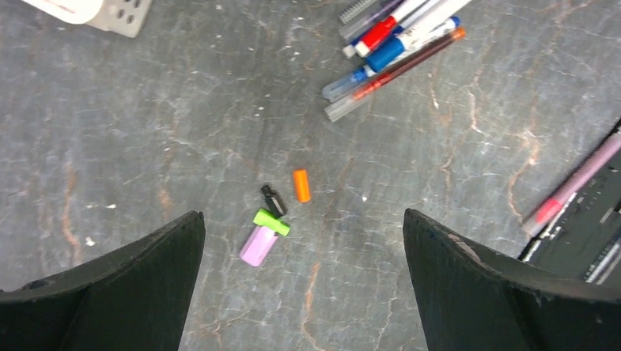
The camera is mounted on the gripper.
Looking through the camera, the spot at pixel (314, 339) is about 35.8 cm away.
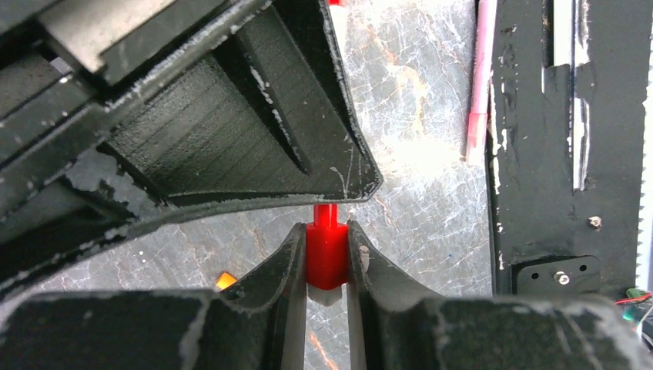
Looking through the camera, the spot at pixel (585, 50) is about 23.6 cm away.
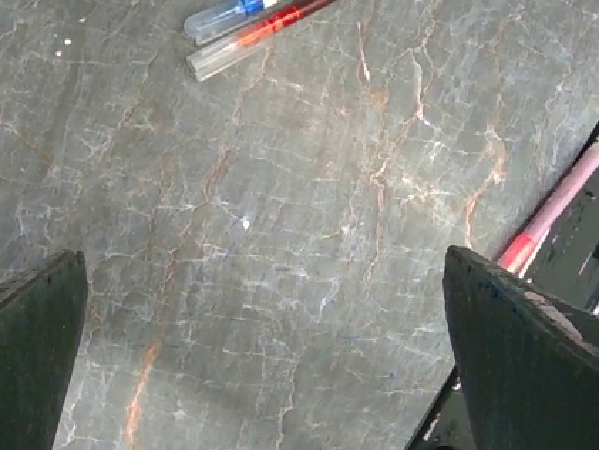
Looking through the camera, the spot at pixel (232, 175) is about 33.3 cm away.
